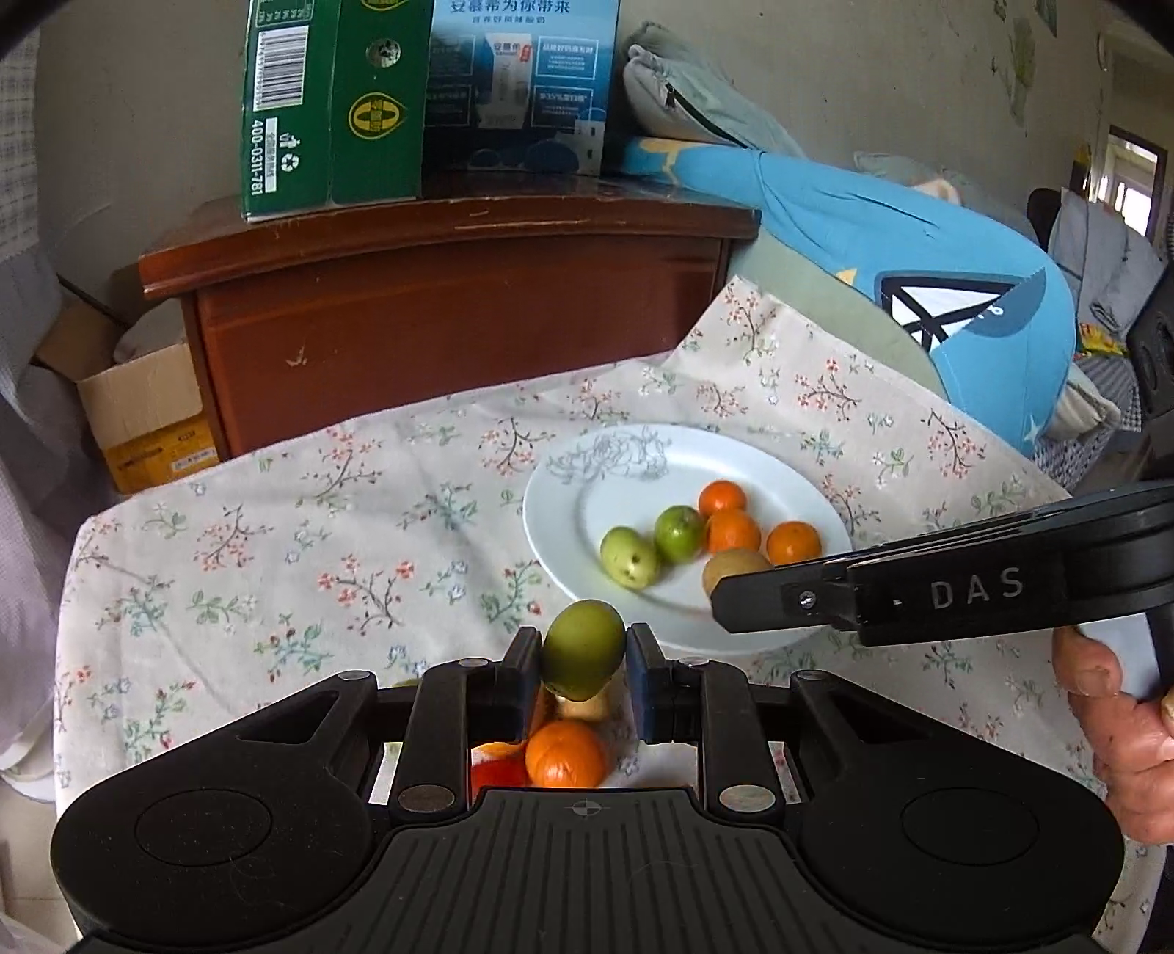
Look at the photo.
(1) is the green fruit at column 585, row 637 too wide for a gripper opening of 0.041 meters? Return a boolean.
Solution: false
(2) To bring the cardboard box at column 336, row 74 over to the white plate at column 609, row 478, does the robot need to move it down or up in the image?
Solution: down
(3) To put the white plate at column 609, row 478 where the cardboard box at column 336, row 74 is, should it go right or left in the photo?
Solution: left
